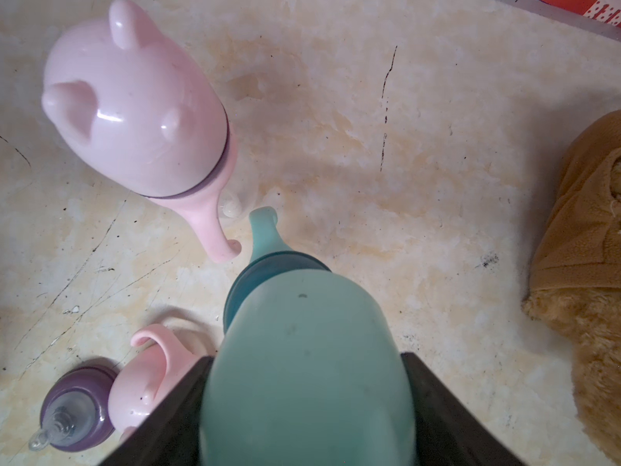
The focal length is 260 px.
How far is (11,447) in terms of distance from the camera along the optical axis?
0.239 m

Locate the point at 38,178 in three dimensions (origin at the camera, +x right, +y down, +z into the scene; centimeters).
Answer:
(-28.2, -5.3, 26.2)

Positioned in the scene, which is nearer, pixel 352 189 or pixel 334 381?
pixel 334 381

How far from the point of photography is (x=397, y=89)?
0.311m

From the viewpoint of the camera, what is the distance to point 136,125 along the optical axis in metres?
0.101

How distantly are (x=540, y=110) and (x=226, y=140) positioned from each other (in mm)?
392

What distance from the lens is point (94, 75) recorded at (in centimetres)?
9.4

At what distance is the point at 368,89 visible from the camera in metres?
0.307

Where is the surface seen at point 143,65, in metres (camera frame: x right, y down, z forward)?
(-0.063, -0.059, 0.096)

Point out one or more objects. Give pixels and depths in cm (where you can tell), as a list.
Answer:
- teal cap (305, 362): 7.0 cm
- teal collar (251, 282)

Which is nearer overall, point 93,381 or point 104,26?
point 104,26

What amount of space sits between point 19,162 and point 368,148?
37.0 cm

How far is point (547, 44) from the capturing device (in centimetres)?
33.8

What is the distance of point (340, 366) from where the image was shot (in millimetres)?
70

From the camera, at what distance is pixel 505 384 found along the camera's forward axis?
29.1 centimetres

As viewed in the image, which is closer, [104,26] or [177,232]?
[104,26]

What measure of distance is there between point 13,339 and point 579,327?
1.730 ft

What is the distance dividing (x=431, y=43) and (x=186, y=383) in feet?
1.313
